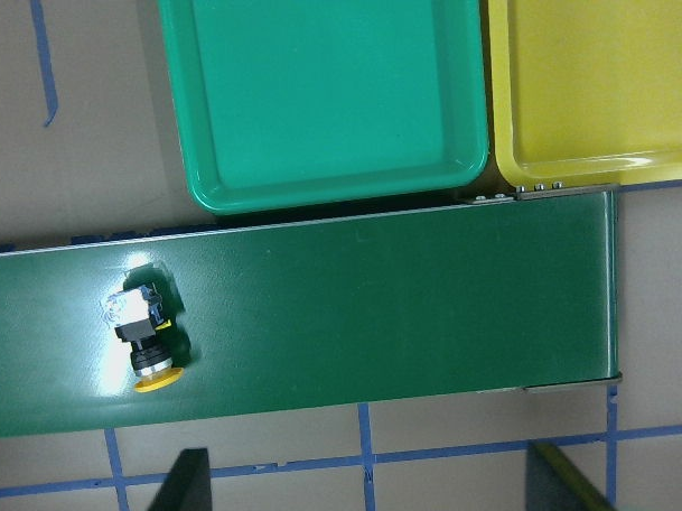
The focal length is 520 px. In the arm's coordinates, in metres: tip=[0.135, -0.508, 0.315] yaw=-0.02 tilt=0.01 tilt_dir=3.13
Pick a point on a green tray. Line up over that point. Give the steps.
Green tray: pixel (313, 101)
Going straight down, the gripper lands at: (343, 307)
Error right in the picture ≈ -0.022 m
Error up in the picture ≈ 0.169 m
Picture right, in the arm's axes = (cos(yaw), sin(yaw)) = (cos(-0.02), sin(-0.02)) = (1.000, -0.020)
Picture up, in the arm's axes = (-sin(yaw), cos(yaw)) = (0.020, 1.000)
Move = error right × picture right + error up × picture up = -0.022 × (1.000, -0.020) + 0.169 × (0.020, 1.000) = (-0.019, 0.169) m
Goal = tip + move = (0.135, -0.508) + (-0.019, 0.169) = (0.116, -0.339) m
Distance to move = √((-0.019)² + 0.169²) = 0.170 m
Lined up to begin with (within 0.02 m)? 0.170 ≥ 0.02, so no
